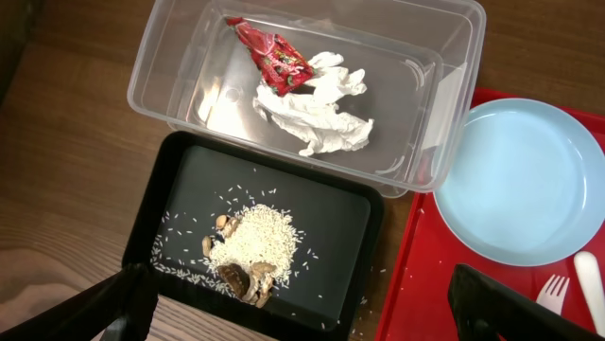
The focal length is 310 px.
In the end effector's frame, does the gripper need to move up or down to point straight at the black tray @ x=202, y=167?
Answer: down
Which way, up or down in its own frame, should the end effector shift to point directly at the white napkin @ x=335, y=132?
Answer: down
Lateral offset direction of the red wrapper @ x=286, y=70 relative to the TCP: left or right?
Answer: left
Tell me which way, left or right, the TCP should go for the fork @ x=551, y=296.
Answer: right
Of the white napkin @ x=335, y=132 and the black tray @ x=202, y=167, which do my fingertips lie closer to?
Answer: white napkin
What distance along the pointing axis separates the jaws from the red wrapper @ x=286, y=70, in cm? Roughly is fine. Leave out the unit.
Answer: 31
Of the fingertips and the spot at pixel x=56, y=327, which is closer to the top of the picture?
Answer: the fingertips
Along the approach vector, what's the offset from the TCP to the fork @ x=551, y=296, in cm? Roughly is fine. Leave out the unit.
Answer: 17
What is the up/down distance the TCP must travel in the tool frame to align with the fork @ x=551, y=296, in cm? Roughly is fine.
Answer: down: 20
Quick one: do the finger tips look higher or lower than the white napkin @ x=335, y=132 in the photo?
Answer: lower
